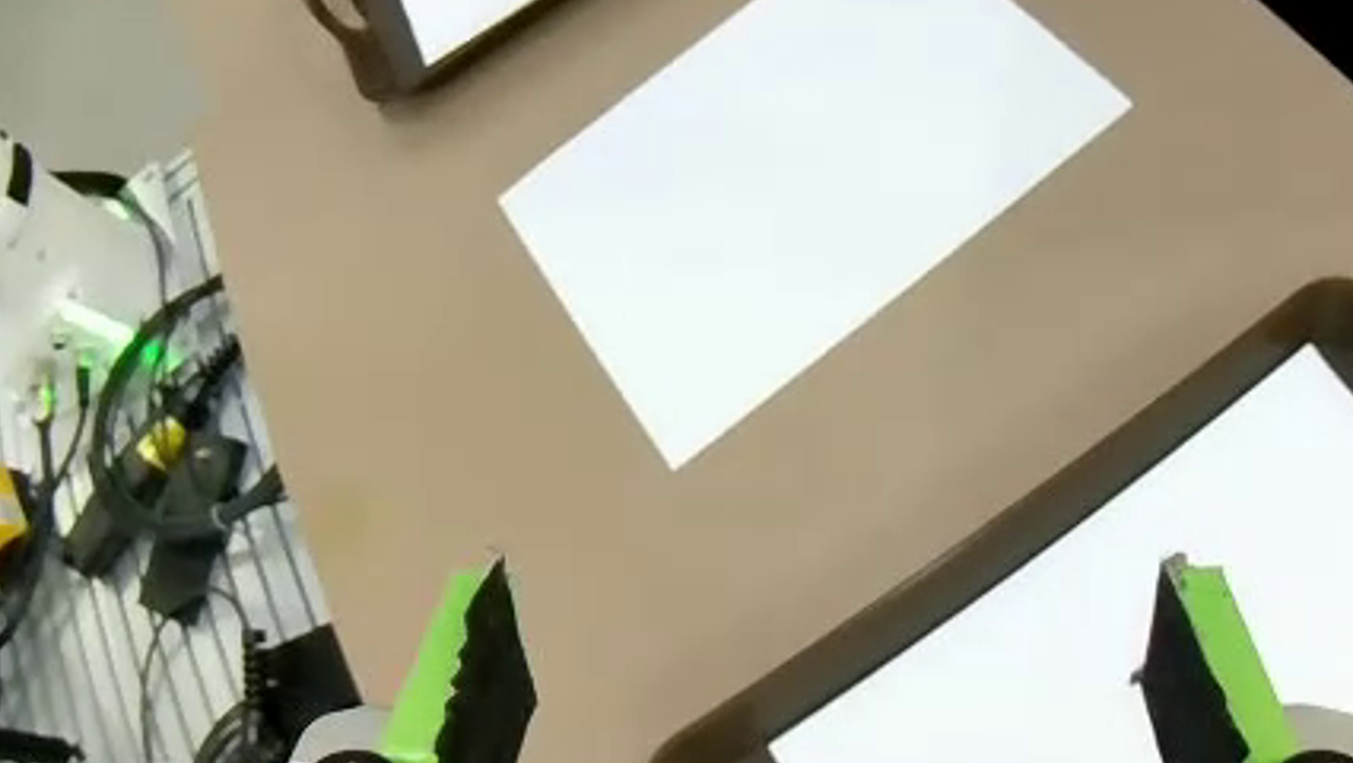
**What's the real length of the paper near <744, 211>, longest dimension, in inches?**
~11.5 inches.

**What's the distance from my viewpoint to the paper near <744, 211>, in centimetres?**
~60.1 centimetres.

